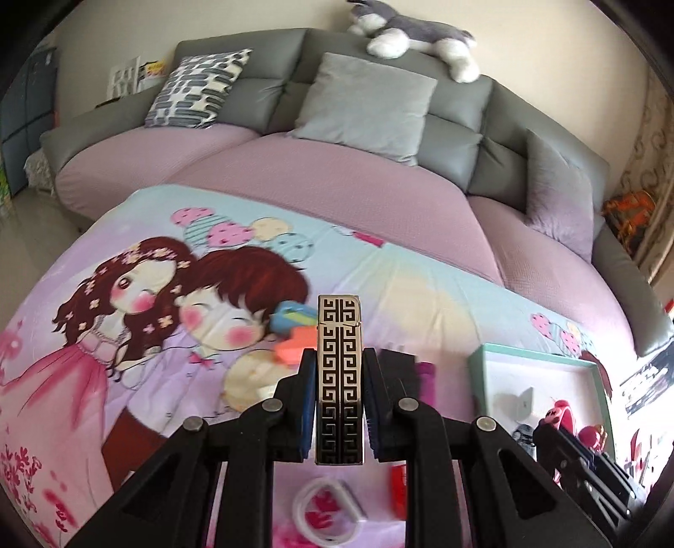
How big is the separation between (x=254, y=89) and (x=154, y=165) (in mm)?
538

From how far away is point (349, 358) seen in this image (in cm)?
10.7

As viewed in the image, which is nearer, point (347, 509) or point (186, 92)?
point (347, 509)

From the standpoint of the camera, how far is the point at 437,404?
0.223 meters

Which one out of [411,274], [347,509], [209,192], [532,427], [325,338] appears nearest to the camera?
[325,338]

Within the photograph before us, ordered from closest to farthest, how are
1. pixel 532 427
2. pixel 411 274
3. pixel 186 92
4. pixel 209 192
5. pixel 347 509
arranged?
1. pixel 347 509
2. pixel 532 427
3. pixel 411 274
4. pixel 209 192
5. pixel 186 92

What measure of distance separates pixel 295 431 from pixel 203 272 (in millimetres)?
249

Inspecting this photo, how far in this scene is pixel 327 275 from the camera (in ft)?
1.005

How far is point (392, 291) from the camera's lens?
12.26 inches

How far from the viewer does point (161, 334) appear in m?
0.210

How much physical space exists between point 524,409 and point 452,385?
99 millimetres

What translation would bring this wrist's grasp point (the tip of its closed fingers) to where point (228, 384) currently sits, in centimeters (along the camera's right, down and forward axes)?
(-9.2, 4.7, 7.0)

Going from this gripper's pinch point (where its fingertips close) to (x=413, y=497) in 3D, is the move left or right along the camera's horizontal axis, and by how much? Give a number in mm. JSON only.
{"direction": "right", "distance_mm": 18}

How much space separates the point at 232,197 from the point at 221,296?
0.228m

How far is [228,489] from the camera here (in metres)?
0.042

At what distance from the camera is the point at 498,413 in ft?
0.715

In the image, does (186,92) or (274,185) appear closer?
(274,185)

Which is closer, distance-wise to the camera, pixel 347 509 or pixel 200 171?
pixel 347 509

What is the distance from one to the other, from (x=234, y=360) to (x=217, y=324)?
0.042m

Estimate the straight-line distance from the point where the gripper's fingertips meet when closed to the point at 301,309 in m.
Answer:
0.123

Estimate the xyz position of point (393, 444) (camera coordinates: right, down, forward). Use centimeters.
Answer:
(1.7, 4.5, 6.4)

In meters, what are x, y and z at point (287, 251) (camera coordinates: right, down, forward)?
(-0.061, -0.049, 0.321)

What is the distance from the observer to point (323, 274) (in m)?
0.306

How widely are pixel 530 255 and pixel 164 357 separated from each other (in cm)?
73.3

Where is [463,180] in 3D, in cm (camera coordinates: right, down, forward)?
(46.4, -40.1, 80.2)

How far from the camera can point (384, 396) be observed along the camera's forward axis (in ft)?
0.269

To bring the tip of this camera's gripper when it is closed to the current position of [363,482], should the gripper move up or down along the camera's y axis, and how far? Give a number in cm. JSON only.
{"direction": "down", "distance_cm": 11.9}
